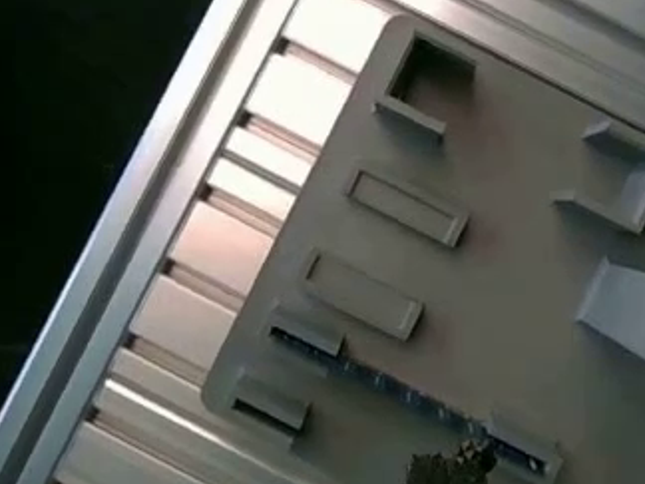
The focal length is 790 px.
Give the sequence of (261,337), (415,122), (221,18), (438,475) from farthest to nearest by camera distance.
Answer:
(221,18) > (261,337) > (415,122) > (438,475)

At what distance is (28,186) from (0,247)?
10.2 centimetres

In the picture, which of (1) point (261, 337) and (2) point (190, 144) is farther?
(2) point (190, 144)

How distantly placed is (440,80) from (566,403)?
0.535 ft

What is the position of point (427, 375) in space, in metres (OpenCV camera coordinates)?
(0.050, 0.062, 0.373)

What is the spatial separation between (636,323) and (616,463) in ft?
0.392

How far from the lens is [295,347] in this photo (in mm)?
358

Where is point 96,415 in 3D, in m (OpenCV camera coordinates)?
(-0.109, 0.084, 0.404)

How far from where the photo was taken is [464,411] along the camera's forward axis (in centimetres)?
37.3

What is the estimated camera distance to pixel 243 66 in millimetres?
382

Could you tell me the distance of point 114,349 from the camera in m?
0.396

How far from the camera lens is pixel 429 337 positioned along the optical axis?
0.372 meters

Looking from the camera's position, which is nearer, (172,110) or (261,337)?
(261,337)

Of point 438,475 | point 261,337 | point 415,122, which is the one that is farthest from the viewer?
point 261,337

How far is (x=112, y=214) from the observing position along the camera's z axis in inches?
15.35

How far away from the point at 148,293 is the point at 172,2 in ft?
3.003

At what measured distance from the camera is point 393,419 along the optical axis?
1.234 feet

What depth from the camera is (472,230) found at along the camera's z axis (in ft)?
1.206

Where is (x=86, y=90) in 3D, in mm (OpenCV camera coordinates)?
(-357, -232, 1223)

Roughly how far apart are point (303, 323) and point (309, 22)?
0.470 ft

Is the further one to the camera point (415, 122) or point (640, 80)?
point (640, 80)

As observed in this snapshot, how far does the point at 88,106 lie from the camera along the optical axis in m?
1.223

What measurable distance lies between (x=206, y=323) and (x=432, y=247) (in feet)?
0.376
